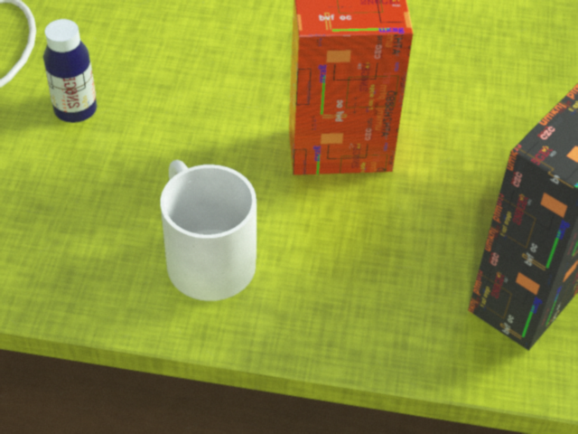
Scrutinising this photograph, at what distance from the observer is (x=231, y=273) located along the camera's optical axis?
0.924 metres

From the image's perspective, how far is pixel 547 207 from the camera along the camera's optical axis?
2.618 ft

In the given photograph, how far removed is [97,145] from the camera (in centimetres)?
105.7

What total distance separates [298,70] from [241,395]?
2.872ft

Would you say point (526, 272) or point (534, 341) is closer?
point (526, 272)

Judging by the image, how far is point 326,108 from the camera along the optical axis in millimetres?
971

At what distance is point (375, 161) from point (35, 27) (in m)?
0.401

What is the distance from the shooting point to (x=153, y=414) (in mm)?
1682

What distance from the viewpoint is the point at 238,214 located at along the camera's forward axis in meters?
0.960

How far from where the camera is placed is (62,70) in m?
1.021

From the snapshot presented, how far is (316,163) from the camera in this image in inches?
40.44

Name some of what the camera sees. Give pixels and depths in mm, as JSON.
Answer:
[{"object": "box", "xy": [347, 84], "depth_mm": 950}]

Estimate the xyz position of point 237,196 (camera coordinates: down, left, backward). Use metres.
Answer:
(-0.017, 0.044, -0.941)

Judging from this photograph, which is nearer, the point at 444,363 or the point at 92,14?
the point at 444,363

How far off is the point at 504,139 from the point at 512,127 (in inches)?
0.75

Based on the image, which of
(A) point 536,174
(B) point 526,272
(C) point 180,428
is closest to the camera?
(A) point 536,174

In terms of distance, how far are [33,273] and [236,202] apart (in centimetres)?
18.8

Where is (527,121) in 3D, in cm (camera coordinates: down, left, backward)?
(-9.5, -23.8, -109.2)
